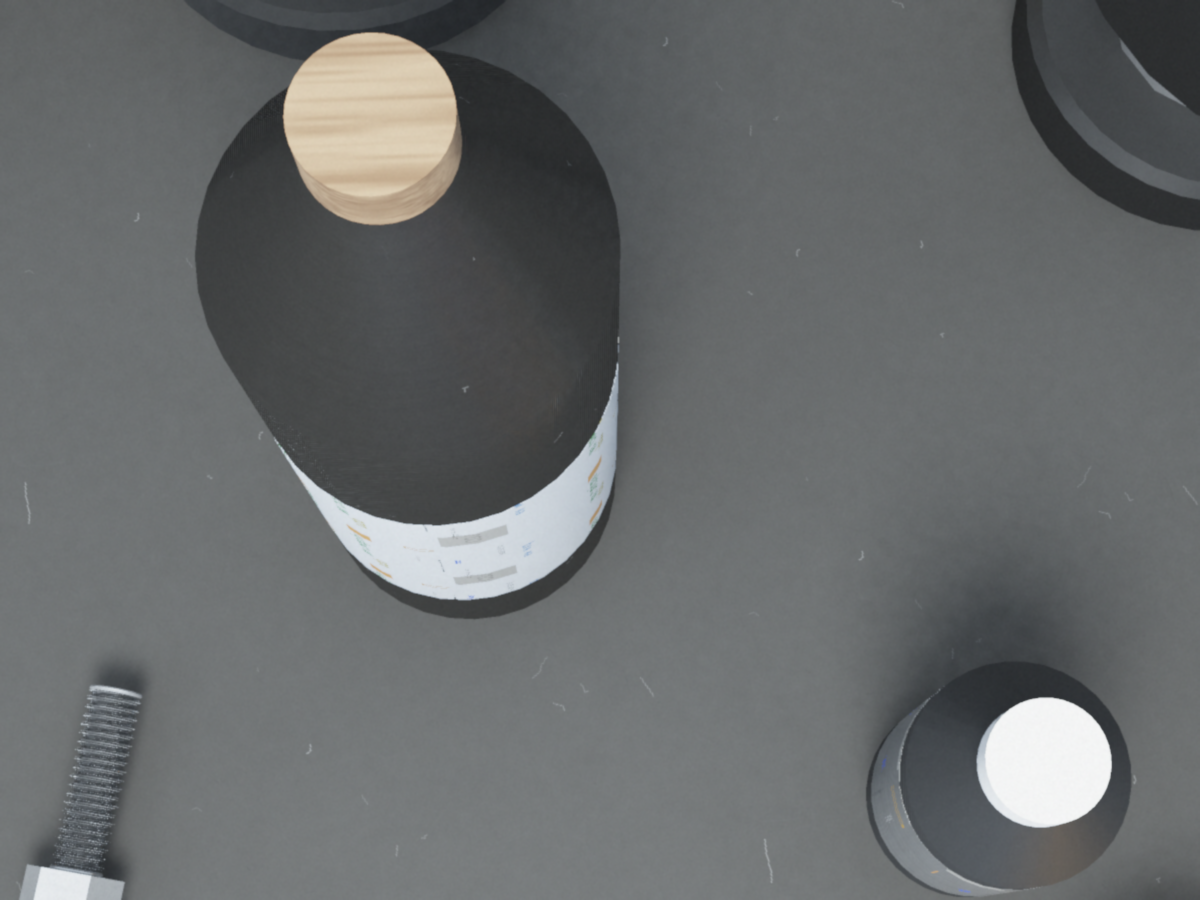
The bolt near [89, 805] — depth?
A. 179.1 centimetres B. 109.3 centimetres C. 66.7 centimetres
C
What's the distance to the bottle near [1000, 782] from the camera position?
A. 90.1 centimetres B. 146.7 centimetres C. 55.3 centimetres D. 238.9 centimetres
C
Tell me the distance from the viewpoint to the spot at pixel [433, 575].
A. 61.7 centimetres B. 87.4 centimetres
A
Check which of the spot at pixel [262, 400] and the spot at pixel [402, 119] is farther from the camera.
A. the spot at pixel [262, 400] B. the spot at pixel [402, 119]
A
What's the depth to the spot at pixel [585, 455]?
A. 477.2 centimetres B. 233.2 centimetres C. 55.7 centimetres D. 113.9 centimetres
C
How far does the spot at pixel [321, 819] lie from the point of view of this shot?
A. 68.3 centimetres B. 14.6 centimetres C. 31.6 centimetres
A
